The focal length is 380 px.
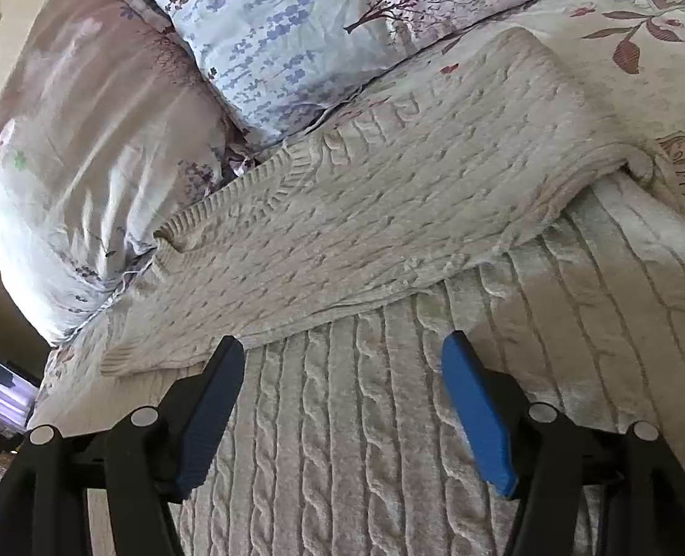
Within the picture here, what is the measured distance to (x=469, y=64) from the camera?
0.651 ft

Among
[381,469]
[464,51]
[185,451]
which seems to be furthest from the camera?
[464,51]

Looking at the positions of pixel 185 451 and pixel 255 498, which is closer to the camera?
pixel 185 451

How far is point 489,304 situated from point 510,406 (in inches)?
2.07

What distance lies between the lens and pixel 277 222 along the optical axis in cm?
25.8

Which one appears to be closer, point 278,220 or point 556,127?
point 556,127

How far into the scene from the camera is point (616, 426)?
7.7 cm

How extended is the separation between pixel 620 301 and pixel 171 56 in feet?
1.33

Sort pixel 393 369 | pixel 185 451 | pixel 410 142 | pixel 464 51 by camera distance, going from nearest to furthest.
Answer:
1. pixel 185 451
2. pixel 393 369
3. pixel 410 142
4. pixel 464 51

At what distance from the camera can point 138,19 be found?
0.28 metres

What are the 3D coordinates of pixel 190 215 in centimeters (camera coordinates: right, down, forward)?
(-15.1, -6.1, 35.2)

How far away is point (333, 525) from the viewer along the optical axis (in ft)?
0.37

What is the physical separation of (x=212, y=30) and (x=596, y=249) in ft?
1.09

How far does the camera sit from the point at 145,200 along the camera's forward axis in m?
0.34

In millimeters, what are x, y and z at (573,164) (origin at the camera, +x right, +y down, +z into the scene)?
(86, -40, 117)

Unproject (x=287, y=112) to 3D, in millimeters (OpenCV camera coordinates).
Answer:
(-50, -148, 315)

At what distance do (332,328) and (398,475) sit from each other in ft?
0.25

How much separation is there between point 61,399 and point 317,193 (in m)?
0.46

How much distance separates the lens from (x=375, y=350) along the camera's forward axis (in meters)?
0.15

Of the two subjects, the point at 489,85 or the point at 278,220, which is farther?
the point at 278,220

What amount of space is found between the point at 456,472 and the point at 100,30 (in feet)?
1.46

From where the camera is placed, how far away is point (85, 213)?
1.136ft

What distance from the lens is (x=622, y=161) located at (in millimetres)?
103
